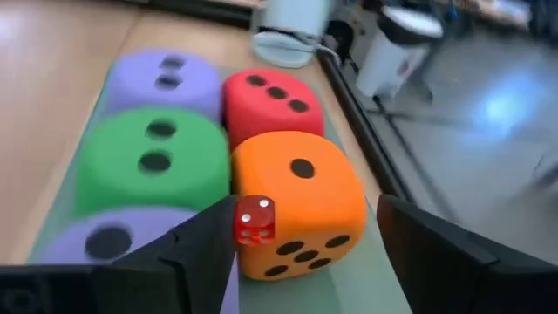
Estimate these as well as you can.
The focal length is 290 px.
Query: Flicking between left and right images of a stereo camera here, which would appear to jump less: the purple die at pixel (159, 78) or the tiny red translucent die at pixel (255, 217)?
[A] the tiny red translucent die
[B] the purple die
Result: B
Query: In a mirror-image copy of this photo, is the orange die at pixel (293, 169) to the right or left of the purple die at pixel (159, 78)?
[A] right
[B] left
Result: B
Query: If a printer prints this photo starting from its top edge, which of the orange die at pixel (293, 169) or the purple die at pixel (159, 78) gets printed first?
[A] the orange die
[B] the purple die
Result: B
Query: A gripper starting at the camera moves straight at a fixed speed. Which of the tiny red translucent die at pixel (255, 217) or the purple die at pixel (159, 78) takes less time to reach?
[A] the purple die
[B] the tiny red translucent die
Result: B
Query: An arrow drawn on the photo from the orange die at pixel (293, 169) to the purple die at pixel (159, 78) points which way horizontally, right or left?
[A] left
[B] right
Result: A
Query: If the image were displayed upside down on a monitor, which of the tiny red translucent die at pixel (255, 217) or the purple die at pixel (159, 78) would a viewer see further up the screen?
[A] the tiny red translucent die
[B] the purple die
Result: A
